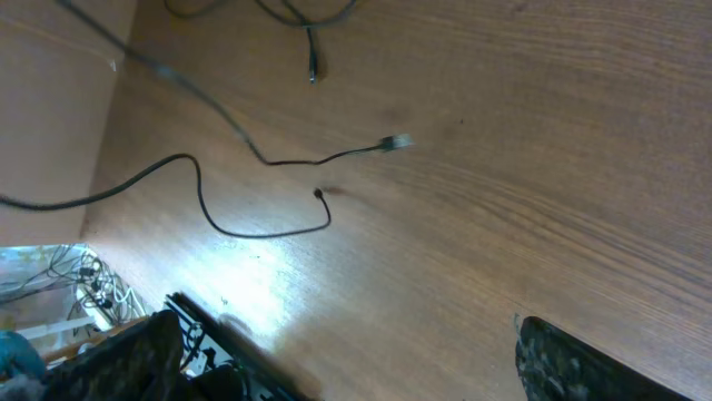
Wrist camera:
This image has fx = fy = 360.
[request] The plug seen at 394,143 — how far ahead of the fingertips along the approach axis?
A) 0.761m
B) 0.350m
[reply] B)
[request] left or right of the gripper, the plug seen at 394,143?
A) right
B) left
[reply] A)
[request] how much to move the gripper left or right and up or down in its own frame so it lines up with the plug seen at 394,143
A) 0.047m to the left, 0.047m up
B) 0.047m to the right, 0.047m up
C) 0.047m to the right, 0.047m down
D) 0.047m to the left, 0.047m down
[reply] C)
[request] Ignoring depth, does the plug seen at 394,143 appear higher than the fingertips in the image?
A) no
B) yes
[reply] B)
